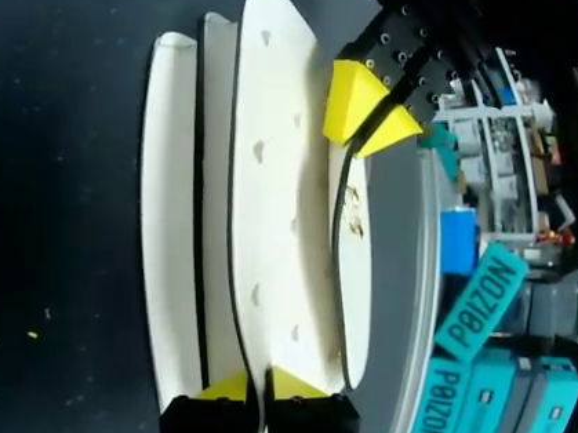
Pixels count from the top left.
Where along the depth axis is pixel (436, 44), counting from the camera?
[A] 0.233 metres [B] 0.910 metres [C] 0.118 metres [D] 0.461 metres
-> C
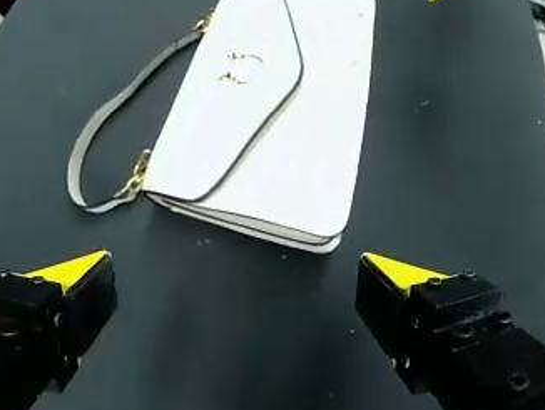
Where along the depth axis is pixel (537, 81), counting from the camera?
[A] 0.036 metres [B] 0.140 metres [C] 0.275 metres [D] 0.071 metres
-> C
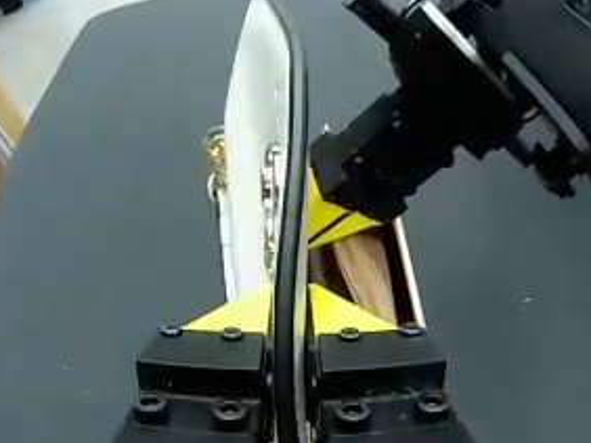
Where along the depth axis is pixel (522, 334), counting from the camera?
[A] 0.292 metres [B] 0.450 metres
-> A
